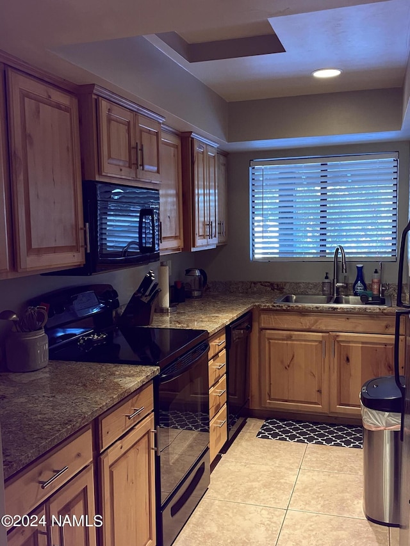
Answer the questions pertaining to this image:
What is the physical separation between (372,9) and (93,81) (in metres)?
1.26

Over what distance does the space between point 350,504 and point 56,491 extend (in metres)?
1.81

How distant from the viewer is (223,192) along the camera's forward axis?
14.1 feet

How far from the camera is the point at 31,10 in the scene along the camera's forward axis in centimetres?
156

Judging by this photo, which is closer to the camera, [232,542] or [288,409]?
[232,542]

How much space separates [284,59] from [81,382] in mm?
2101

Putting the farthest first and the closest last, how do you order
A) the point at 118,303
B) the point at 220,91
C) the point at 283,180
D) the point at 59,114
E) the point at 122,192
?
the point at 283,180
the point at 220,91
the point at 118,303
the point at 122,192
the point at 59,114

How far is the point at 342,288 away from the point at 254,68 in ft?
6.26

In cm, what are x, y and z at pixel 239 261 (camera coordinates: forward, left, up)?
(444, -31, 10)

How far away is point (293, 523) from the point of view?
8.26ft

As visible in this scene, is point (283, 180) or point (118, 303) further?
point (283, 180)

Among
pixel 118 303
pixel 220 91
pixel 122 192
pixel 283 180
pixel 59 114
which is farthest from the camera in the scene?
pixel 283 180

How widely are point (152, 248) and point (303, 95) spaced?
180 cm

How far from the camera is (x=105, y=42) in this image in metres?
2.13

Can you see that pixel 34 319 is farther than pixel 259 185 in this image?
No

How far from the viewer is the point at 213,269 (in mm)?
4500

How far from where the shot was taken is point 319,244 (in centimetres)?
426

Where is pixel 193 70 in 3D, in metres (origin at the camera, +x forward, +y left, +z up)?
(3.04, 0.07, 1.23)

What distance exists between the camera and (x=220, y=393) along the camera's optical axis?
10.2ft

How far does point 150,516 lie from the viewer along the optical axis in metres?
2.10

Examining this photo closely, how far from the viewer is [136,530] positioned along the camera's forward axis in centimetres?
197

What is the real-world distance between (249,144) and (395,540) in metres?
2.87

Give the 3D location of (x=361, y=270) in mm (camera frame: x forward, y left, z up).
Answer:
(4035, -1256, 21)
